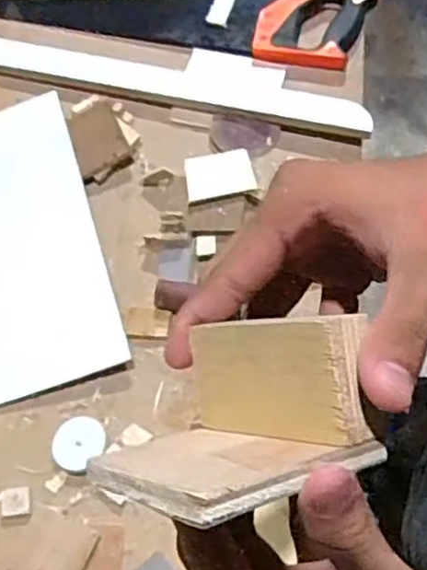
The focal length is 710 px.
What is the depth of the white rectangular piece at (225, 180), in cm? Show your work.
Endpoints: (185, 182), (254, 170)
True size ≈ 8.1 cm
Size in the image = √((254 - 185)² + (182 - 170)²) = 70 px
Depth = focal length · true size / size in the image = 710 · 8.1 / 70 = 82.2 cm
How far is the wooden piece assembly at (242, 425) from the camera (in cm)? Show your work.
Endpoints: (90, 461), (383, 461)
True size ≈ 10.4 cm
Size in the image = 383 - 90 = 293 px
Depth = focal length · true size / size in the image = 710 · 10.4 / 293 = 25.2 cm
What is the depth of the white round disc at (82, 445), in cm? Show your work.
Endpoints: (79, 416), (79, 475)
True size ≈ 6.0 cm
Size in the image = 475 - 416 = 59 px
Depth = focal length · true size / size in the image = 710 · 6.0 / 59 = 72.2 cm
